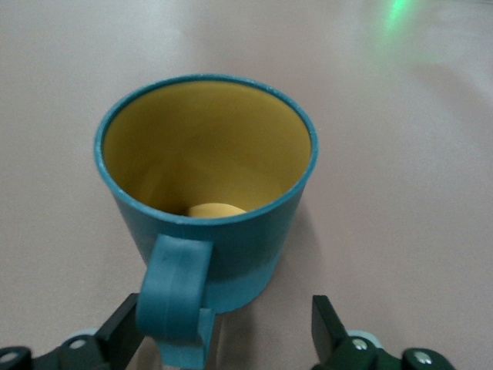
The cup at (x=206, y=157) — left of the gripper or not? Yep.
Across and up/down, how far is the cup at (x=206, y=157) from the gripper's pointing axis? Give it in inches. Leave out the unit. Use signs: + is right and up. (-0.6, 3.1)
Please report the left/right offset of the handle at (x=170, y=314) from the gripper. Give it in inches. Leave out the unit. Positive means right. -0.4
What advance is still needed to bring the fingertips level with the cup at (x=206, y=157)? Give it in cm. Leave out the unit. 1.3
